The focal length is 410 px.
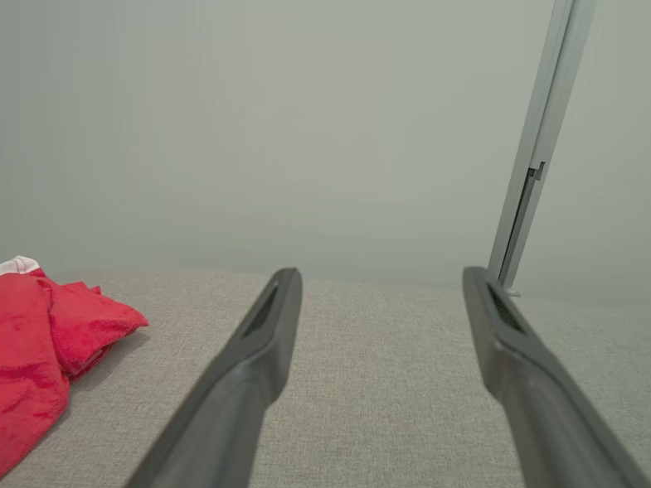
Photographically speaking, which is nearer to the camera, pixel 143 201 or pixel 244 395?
pixel 244 395

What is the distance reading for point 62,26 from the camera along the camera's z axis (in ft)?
2.17

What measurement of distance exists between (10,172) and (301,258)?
504 millimetres

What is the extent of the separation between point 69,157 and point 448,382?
0.72 meters

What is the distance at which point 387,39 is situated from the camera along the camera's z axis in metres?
0.63

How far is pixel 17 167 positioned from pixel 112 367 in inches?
23.43

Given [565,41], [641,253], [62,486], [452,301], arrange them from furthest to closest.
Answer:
[641,253], [565,41], [452,301], [62,486]

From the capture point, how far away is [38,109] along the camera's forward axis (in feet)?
2.34

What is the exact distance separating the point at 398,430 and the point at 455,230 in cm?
53.0

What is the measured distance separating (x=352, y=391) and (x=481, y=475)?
10.6 cm

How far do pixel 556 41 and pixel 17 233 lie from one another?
0.98 metres

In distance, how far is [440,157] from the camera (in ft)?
2.26

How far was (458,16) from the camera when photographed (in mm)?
608

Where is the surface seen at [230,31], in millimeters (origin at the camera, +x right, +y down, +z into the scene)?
(-141, -323, 646)

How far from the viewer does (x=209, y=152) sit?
71.7cm

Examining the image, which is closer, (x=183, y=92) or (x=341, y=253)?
(x=183, y=92)

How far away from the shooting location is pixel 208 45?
0.66 m

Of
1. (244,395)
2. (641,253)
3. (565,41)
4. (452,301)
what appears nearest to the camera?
(244,395)

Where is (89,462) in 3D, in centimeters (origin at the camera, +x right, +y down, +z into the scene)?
(-13.4, 12.6, 24.9)

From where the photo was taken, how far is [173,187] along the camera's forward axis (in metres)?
0.74

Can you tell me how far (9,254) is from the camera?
2.681ft

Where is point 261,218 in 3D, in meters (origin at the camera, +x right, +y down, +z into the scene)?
(-0.110, -0.045, 0.754)

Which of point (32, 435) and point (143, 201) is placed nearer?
point (32, 435)
